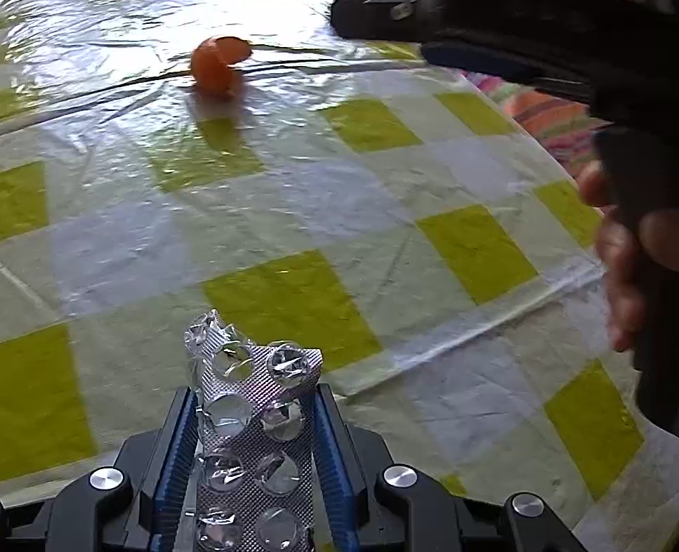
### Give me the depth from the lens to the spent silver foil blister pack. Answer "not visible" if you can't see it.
9.5cm

